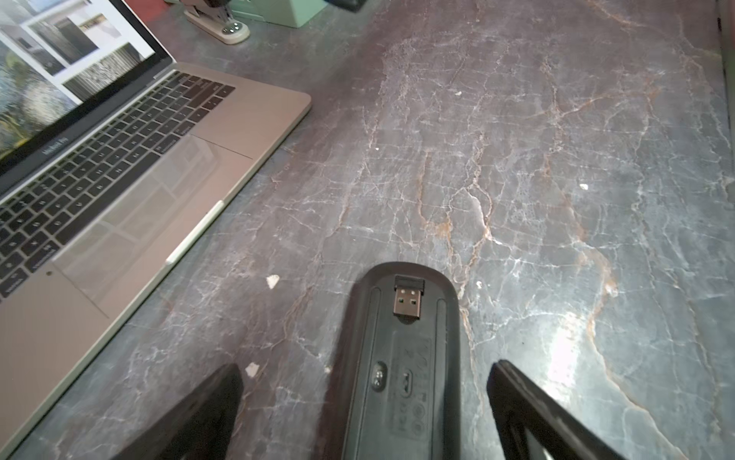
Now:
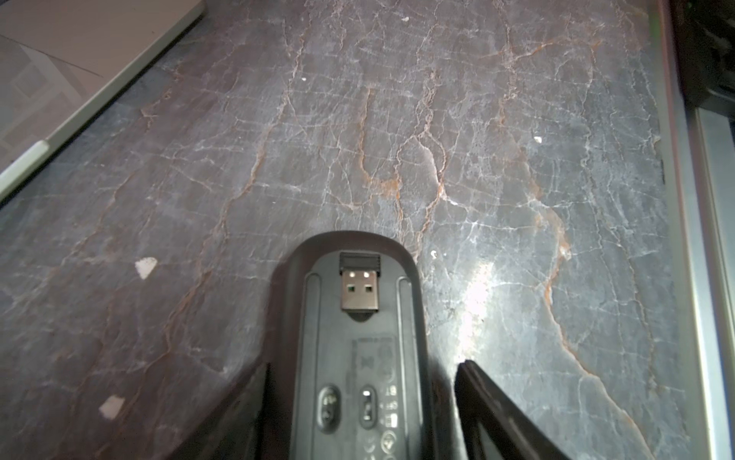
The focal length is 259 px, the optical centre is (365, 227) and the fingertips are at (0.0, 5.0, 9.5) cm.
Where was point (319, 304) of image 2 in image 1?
[378, 308]
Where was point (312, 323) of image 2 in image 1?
[372, 320]
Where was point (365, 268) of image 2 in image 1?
[412, 288]
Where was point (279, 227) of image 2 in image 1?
[357, 258]
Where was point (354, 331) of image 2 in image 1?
[401, 330]
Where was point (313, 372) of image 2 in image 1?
[370, 353]
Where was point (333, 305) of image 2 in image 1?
[388, 311]
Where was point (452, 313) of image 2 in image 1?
[495, 334]
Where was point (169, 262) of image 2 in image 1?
[286, 278]
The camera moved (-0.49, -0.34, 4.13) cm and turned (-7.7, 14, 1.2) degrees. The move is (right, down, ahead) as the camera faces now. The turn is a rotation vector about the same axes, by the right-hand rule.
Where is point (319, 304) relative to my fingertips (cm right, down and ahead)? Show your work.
Same point in image 1: (378, 308)
Lens distortion: small, but non-square pixels can throw off triangulation
Depth: about 8.7 cm
Right of the camera: about -1.5 cm
Down from the camera: about 2.4 cm
Offset = (right, down, depth) - fingertips = (-1.5, 2.4, 8.7) - (0.0, 5.0, 9.5) = (-1.5, -2.6, -0.8) cm
Between the fingers? no
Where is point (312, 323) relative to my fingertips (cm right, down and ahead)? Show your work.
Same point in image 1: (372, 320)
Lens distortion: small
With the camera's turn undone = (372, 320) rotated by (7.7, -14, -1.2) degrees = (310, 284)
Shift in y = 284 - 323 = -39 px
Pixels from centre = 284 - 227 = 57 px
Depth = (focal length * move down - pixels from centre * move ahead) / shift = (259 * (-0.34) - 57 * 4.13) / (-39) = (-88.06 - 235.41) / (-39) = -323.47 / (-39) = 8.3 cm
Right of the camera: about -1.7 cm
Down from the camera: about 2.9 cm
Offset = (right, down, depth) - fingertips = (-1.7, 2.9, 8.3) - (0.0, 5.0, 9.5) = (-1.7, -2.1, -1.2) cm
Between the fingers? no
